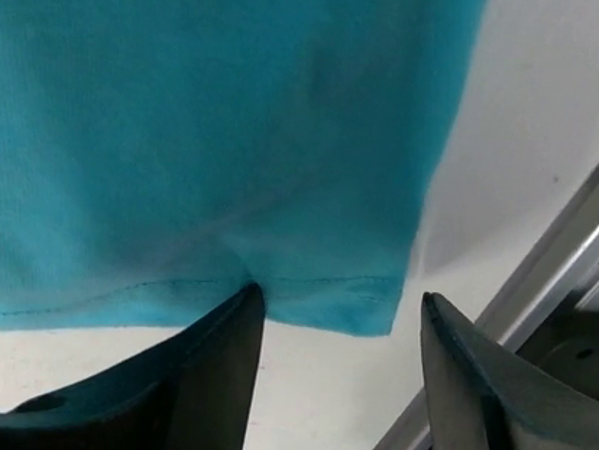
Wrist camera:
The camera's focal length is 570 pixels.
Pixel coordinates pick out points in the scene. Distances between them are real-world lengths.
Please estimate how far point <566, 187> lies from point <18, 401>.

163mm

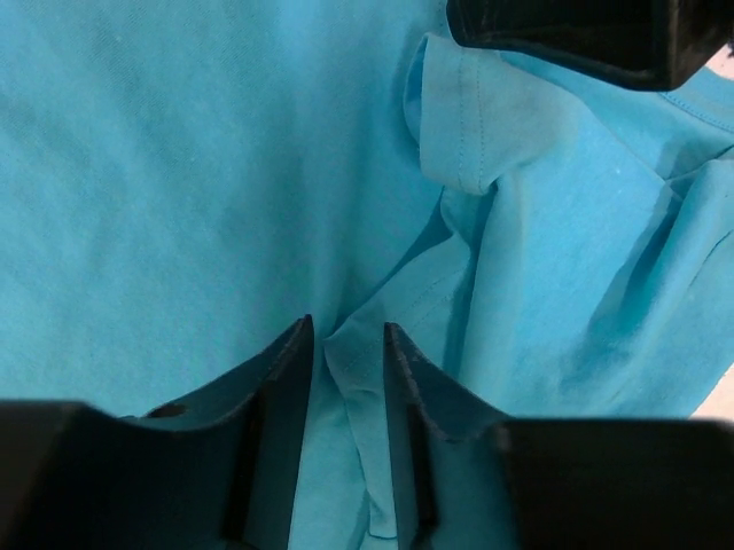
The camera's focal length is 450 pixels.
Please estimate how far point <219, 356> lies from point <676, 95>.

205mm

